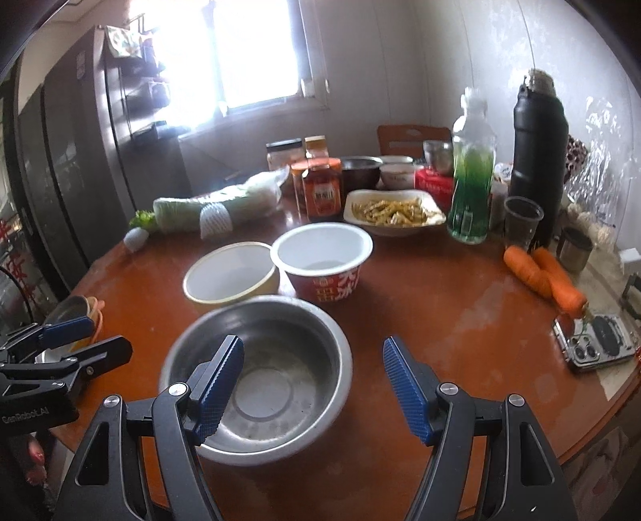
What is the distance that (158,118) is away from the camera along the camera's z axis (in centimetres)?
92.5

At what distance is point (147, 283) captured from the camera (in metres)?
0.349

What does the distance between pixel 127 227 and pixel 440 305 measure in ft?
3.696

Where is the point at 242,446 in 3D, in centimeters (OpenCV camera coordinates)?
(-5.4, 12.5, 14.3)

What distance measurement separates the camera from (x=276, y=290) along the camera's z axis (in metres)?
0.255

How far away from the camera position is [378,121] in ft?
3.932

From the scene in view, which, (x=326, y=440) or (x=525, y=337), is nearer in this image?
(x=326, y=440)

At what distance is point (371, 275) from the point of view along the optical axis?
295mm

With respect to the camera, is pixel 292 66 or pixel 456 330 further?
pixel 292 66

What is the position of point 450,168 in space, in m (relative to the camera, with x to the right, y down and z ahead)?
(0.241, -0.192, 0.370)

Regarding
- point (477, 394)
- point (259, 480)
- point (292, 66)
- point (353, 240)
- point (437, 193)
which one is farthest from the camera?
point (292, 66)

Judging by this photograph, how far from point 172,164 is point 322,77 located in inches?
37.93

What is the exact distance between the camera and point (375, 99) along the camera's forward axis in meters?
1.118

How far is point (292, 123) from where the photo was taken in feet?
3.960

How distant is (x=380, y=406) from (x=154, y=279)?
382mm

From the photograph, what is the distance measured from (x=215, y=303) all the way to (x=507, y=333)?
288 mm

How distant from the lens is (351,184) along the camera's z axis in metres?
0.538

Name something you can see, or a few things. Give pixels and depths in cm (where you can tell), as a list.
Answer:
- red-and-white paper bowl [325, 260]: 31.3 cm
- black flask [538, 160]
- steel bowl [261, 372]: 19.9 cm
- green bottle [470, 192]: 28.5 cm
- yellow bowl [232, 277]: 29.7 cm
- phone [596, 346]
